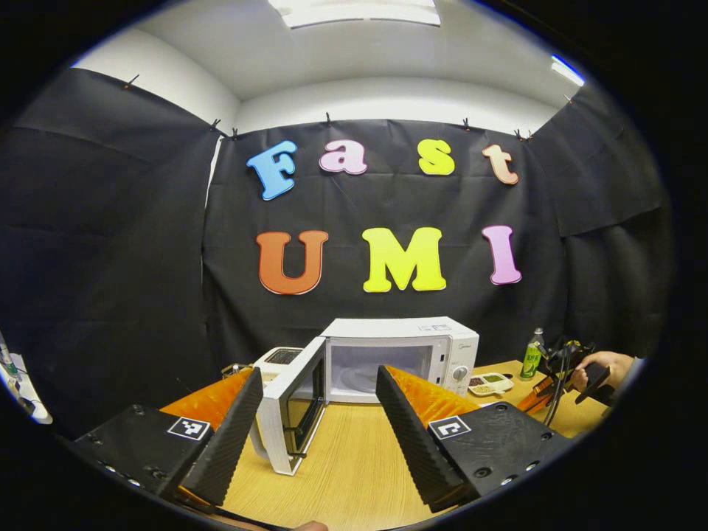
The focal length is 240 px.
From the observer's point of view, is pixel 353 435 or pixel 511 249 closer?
pixel 353 435

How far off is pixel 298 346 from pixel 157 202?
0.914 meters

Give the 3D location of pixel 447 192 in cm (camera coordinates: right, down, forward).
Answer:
(43.4, -37.7, 97.3)

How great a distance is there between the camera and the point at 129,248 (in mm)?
567

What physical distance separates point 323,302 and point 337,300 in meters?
0.057

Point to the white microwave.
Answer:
(401,346)

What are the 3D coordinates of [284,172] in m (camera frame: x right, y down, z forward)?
(-0.321, -0.510, 1.010)

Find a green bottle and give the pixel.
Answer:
(533,354)

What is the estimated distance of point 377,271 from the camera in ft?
3.088

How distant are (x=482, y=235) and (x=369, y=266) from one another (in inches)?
20.83

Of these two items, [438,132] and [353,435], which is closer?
[353,435]

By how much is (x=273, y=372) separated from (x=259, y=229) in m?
0.728

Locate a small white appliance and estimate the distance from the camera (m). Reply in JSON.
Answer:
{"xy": [280, 357], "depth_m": 0.568}

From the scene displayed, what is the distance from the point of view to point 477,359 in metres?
0.852

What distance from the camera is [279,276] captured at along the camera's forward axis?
941 mm

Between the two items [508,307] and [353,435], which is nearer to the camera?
[353,435]

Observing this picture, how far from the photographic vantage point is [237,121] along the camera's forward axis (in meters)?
1.588

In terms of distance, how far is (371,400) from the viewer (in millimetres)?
557

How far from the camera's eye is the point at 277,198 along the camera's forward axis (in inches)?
39.22

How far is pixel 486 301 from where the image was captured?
0.879 meters
